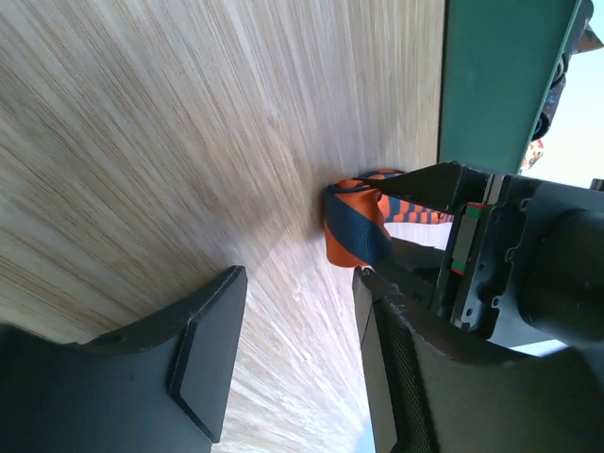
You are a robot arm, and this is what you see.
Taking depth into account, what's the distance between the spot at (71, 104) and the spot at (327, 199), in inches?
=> 5.0 inches.
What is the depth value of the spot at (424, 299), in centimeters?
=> 16.6 centimeters.
